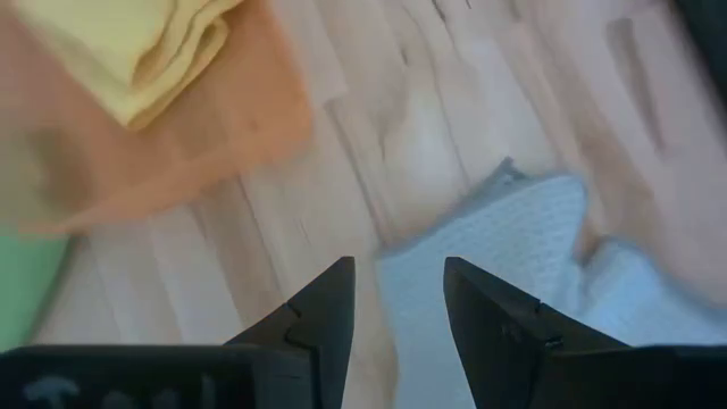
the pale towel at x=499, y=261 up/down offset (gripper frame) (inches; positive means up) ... -2.2
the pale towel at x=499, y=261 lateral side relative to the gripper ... right
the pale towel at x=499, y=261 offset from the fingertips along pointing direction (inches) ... 4.1
